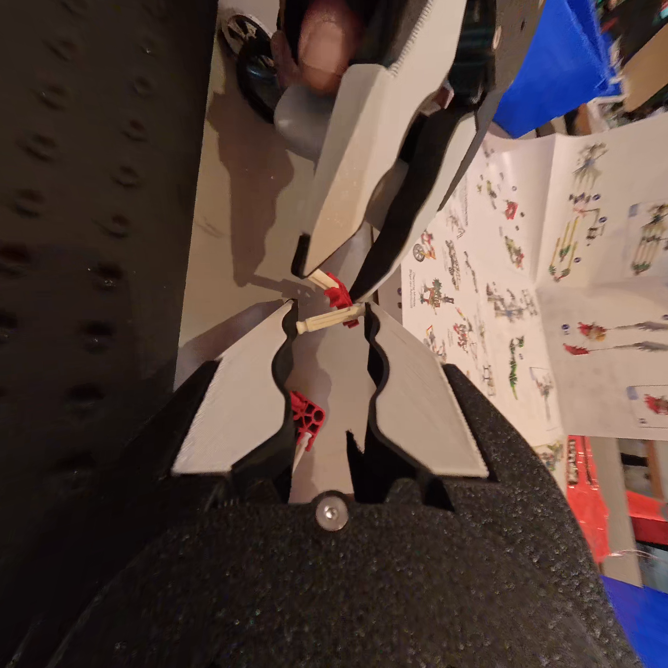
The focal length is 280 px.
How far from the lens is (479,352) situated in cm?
24.1

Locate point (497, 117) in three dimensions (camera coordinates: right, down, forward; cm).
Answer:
(21.9, -29.1, 37.5)

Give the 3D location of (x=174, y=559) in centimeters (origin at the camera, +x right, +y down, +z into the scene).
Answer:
(-2.6, 3.6, 4.5)

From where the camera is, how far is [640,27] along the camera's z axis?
1.697 m

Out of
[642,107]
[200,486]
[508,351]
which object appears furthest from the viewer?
[642,107]

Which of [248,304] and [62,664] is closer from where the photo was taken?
[62,664]

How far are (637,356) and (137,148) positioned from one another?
456 mm

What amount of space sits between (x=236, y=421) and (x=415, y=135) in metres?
0.150

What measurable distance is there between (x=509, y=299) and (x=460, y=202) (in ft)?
0.396

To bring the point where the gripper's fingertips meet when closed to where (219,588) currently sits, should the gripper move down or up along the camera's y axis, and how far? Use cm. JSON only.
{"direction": "down", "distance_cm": 5.3}

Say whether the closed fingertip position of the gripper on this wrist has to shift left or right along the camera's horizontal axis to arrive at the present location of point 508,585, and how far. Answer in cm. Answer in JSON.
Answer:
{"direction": "right", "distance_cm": 2.6}

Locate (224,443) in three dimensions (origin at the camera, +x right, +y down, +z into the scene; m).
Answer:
(-0.026, 0.026, 0.068)

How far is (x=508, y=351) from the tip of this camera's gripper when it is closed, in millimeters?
219

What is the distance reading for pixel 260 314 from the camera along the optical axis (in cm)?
15.4

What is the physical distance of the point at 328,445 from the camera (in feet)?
0.543

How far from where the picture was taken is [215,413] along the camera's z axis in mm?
75

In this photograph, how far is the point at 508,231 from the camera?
0.354m

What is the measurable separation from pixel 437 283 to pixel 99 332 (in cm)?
20.1

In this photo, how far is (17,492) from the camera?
3.24 inches

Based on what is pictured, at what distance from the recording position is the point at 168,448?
0.066 meters

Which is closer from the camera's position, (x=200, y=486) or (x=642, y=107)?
(x=200, y=486)

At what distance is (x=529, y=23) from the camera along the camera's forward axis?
0.387ft

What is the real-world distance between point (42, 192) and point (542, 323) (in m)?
0.453

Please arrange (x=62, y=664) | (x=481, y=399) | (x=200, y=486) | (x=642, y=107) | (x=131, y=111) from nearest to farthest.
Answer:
(x=62, y=664)
(x=200, y=486)
(x=481, y=399)
(x=131, y=111)
(x=642, y=107)

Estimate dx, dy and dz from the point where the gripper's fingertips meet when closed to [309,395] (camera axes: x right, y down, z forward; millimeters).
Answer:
(-15, 51, 11)

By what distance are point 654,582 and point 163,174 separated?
5413mm

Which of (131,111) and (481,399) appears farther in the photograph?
(131,111)
